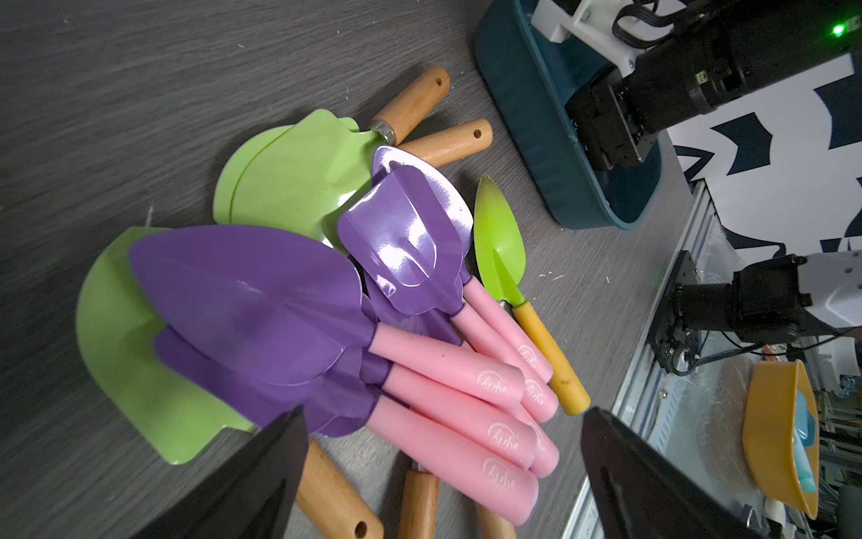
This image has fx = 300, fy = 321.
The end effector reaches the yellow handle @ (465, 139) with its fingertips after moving 2cm right, 6cm up and 17cm forward.
